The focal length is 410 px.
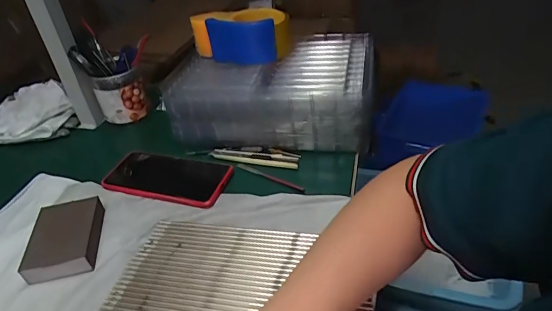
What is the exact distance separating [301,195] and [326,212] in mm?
35

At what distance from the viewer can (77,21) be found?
1.949ft

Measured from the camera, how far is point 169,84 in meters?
0.569

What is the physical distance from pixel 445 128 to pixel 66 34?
1107 mm

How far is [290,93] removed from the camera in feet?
1.689

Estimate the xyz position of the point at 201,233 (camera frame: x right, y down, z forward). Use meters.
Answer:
(-0.083, 0.088, 0.458)

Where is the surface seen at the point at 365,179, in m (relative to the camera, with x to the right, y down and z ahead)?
(0.197, 0.054, 0.907)

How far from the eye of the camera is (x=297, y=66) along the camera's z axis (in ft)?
1.854

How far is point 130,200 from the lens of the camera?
0.516m

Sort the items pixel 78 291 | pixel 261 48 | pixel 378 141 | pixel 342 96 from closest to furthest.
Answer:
pixel 78 291, pixel 342 96, pixel 261 48, pixel 378 141

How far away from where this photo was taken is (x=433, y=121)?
4.245ft

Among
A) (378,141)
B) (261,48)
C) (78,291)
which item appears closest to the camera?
(78,291)

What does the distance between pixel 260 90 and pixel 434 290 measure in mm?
434

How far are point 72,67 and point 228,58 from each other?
22.9cm

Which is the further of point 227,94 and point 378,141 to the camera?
point 378,141

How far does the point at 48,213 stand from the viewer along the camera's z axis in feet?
1.567

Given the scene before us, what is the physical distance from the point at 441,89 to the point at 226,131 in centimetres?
87.8

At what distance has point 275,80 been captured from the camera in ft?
1.752

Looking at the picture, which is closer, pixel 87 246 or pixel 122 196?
pixel 87 246

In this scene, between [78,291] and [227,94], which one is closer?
[78,291]

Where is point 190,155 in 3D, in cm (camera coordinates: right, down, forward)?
(-12.1, 0.0, 58.0)

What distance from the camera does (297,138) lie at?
554 millimetres

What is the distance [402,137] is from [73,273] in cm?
101.9
